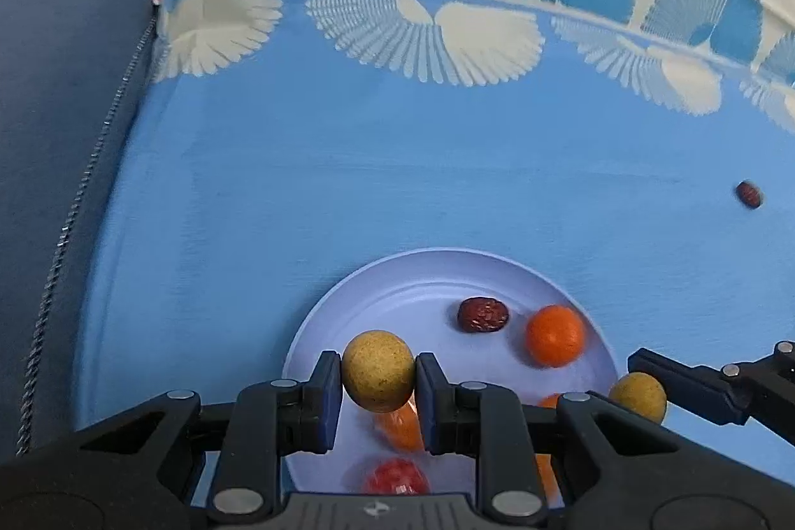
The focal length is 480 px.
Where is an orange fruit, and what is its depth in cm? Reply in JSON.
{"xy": [555, 333], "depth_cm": 26.8}
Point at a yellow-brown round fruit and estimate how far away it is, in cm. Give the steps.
Position in the image: (378, 364)
Edges: (376, 330), (380, 412)
Size in the image = sqrt((380 - 376)**2 + (412 - 330)**2) = 82 px
Actual size ~ 2.5 cm
Distance from the camera = focal length * actual size / size in the image = 480 * 2.5 / 82 = 14.6 cm
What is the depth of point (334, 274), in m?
0.31
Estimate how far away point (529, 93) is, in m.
0.45
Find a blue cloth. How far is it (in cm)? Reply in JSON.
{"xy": [3, 88], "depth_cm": 20.0}
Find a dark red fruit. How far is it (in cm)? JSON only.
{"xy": [395, 476], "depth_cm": 21.3}
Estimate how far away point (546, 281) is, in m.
0.29
